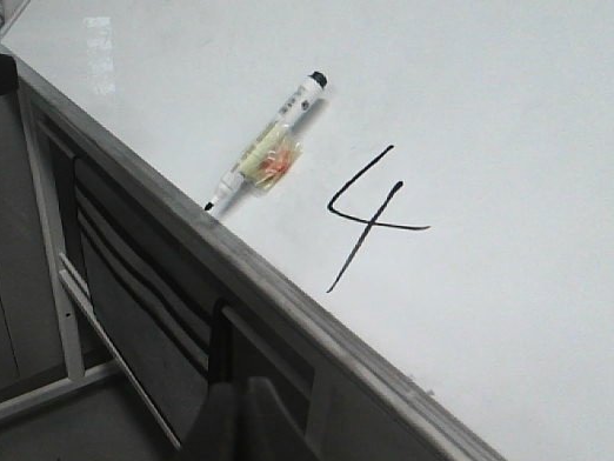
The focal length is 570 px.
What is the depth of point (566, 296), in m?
0.29
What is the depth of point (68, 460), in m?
1.29
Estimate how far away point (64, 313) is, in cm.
127.0
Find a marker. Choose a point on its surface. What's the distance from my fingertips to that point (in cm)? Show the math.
Where the fingertips would meet: pixel (245, 426), depth ≈ 11.7 cm
Marker: pixel (304, 97), depth ≈ 42.0 cm
Forward = object depth - fingertip depth = 42.0 - 11.7 = 30.3 cm
Right of the fingertips ≈ 4.4 cm
Down from the fingertips ≈ -15.8 cm
Total distance = √(forward² + right² + down²) = √(30.3² + 4.4² + (-15.8)²) = 34.5 cm
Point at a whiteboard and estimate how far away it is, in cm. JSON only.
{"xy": [489, 94], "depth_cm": 36.3}
